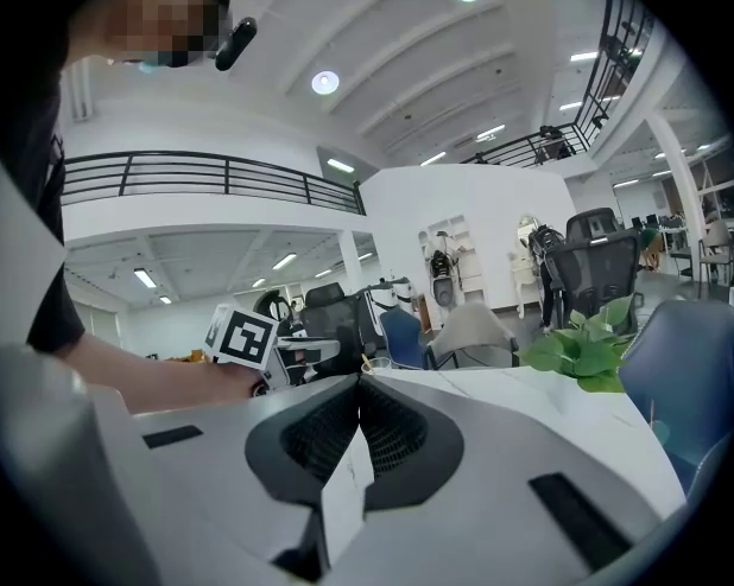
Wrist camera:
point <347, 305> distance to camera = 5 feet
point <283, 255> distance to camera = 14 feet
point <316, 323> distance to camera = 5 feet
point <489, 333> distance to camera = 3 feet
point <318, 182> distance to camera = 11 feet
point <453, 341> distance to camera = 3 feet
